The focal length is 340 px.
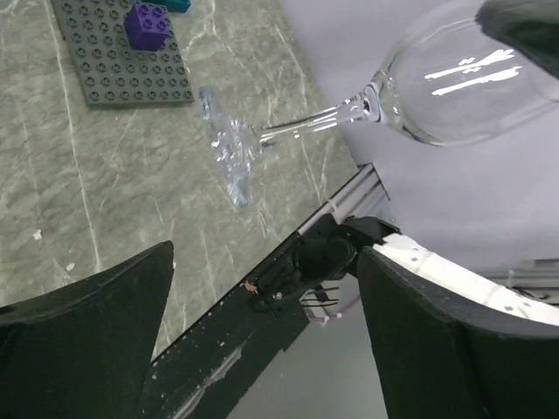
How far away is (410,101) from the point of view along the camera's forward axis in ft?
0.601

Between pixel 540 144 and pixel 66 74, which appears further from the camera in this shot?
pixel 540 144

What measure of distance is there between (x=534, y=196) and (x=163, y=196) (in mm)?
588

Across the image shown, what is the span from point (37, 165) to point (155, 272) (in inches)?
11.30

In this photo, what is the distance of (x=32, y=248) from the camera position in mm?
319

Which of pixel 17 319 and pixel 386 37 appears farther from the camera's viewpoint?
pixel 386 37

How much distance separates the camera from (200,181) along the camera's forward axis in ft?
1.472

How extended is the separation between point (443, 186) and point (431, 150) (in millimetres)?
75

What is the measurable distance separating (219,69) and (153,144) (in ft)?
0.546

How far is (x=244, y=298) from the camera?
1.510ft

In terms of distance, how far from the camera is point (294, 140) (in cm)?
58.0

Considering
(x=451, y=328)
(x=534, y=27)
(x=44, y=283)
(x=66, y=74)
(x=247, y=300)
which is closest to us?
(x=451, y=328)

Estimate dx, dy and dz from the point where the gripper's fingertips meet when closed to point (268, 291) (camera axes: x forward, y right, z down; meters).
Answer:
(0.329, -0.008, 0.093)

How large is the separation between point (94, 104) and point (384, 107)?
31.0 cm

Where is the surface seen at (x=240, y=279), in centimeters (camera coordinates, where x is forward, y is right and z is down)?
(46.3, -5.1, 9.2)

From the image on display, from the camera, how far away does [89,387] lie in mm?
85

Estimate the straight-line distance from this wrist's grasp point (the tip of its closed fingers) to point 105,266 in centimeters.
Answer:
27.6

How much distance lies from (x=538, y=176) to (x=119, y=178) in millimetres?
623

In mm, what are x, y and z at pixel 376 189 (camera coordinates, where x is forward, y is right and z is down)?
(713, 206, -46)

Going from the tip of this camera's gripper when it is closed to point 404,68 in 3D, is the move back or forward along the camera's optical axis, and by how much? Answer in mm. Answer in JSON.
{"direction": "forward", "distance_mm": 30}

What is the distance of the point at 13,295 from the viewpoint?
0.304 metres

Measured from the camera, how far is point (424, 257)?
15.48 inches

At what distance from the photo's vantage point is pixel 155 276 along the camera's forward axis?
0.129 m

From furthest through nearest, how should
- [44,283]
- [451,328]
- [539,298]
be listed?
1. [539,298]
2. [44,283]
3. [451,328]

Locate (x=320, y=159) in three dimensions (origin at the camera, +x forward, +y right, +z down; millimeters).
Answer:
(615, 75, -94)

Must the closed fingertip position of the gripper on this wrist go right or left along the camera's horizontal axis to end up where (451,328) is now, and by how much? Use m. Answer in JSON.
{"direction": "right", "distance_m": 0.041}

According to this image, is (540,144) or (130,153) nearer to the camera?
(130,153)
